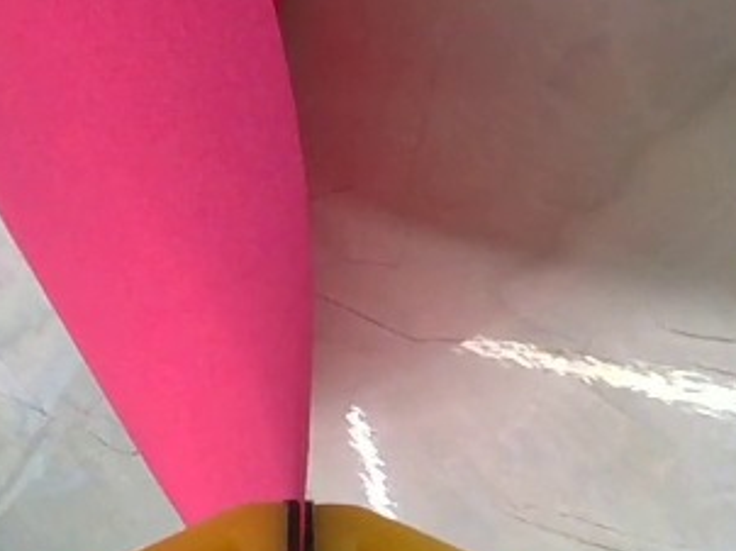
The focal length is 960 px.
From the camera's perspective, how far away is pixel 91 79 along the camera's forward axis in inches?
4.69

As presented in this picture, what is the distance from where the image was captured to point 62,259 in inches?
6.17

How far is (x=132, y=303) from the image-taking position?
0.487ft

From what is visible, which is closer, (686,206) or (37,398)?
(686,206)

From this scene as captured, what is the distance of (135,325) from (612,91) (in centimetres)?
9.1

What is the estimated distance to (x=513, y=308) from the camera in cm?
11.3

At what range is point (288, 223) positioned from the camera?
115 millimetres

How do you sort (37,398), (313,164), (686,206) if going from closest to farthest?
(686,206) → (313,164) → (37,398)

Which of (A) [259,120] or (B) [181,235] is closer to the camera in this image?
(A) [259,120]

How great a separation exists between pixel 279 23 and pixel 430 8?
0.055 feet

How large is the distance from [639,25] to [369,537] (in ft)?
0.161

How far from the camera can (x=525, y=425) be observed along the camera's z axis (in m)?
0.126

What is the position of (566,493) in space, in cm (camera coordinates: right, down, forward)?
(2.6, 2.8, 13.0)

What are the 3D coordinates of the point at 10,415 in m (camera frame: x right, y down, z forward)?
(-0.093, 0.036, 0.246)

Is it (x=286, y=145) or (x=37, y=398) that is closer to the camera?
(x=286, y=145)

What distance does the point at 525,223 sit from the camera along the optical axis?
0.103 meters

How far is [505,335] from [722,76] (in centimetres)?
4.5

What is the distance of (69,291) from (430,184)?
81mm

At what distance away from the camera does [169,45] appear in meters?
0.107

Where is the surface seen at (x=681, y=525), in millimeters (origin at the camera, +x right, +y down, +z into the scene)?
(37, 30, 121)

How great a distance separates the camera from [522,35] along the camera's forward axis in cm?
8.9

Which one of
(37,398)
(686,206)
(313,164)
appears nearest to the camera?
(686,206)

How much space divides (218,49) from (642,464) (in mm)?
69
